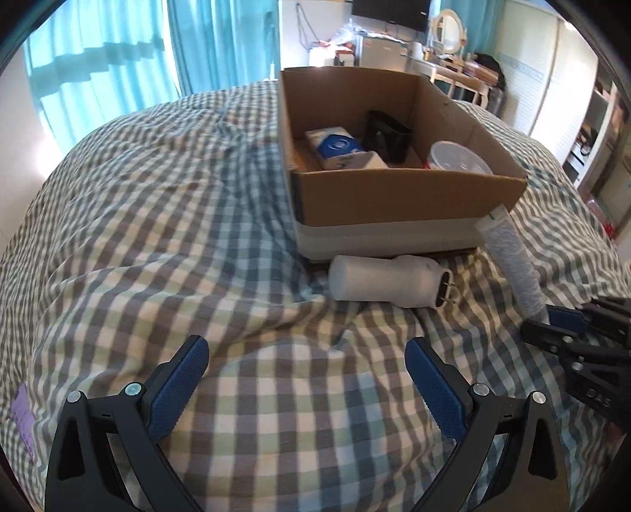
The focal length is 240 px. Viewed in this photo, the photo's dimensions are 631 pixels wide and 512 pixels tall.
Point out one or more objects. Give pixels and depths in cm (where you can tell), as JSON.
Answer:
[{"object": "clear round lid", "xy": [457, 157]}, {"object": "checked bedspread", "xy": [157, 236], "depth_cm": 16.4}, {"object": "box", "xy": [394, 196], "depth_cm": 13.4}]

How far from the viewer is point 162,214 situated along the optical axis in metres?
0.175

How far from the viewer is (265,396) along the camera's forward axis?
0.104m

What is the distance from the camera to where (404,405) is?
0.130 metres

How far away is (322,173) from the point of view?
118 millimetres

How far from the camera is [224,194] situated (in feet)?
0.759

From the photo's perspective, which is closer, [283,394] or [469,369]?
[283,394]

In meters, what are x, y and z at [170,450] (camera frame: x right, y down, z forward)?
(-0.056, 0.075, 0.068)

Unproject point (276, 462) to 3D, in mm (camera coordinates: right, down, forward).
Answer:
(-13, 82, 80)

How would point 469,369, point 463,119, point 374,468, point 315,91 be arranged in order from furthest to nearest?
point 315,91 > point 463,119 > point 469,369 > point 374,468

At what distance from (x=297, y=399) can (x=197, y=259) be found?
0.122 metres

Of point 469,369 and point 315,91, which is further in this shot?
point 315,91

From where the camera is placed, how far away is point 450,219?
0.155 meters

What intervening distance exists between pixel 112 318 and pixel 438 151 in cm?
24.8

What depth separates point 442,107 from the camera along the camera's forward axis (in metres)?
0.202

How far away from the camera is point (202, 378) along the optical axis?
0.102 metres

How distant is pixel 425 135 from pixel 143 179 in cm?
33.9

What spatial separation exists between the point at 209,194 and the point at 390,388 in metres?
0.234
